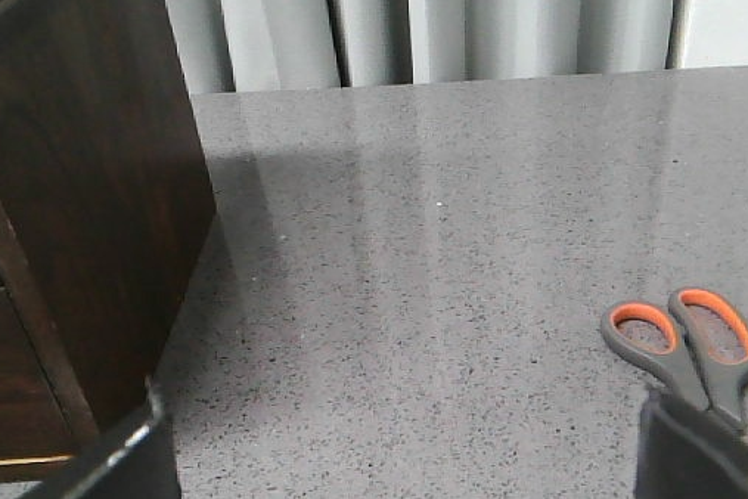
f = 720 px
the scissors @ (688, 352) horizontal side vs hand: Right.
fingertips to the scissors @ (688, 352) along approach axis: 24 centimeters.
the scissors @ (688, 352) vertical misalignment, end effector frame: Down: 11 centimeters.
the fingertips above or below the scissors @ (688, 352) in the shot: Below.
